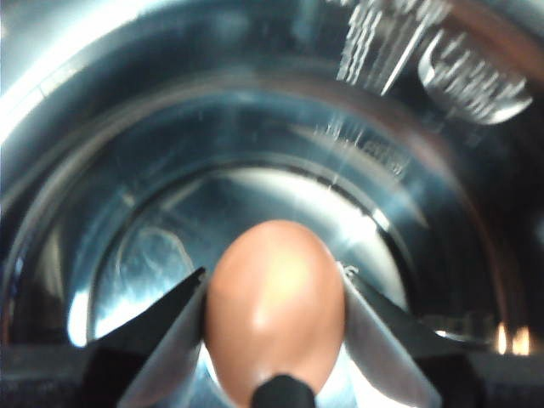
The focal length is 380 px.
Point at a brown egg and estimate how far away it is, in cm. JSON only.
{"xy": [274, 301], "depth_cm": 9.5}
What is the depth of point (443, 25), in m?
0.097
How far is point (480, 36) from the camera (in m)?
0.093
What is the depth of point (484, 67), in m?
0.098
